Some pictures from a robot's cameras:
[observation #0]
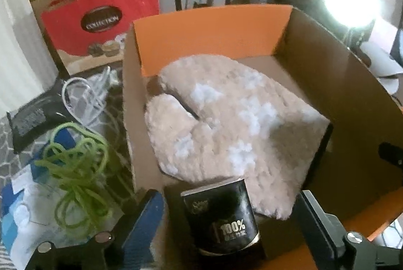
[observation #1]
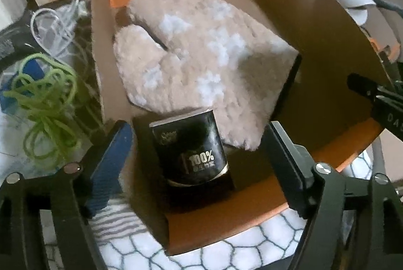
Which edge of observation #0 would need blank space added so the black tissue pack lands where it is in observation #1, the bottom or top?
bottom
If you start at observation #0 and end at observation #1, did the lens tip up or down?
down
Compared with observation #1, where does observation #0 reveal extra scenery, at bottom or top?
top
